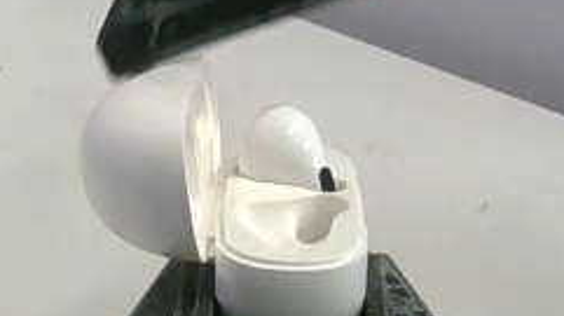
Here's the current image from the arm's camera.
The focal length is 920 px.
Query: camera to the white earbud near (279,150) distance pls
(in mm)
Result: The white earbud near (279,150) has a depth from the camera of 137 millimeters.
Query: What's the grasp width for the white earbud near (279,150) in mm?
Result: From the image, the width of the white earbud near (279,150) is estimated at 12 millimeters.
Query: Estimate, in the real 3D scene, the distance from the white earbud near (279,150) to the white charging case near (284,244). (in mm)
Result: Taking depth into account, the white earbud near (279,150) and the white charging case near (284,244) are 22 millimeters apart.
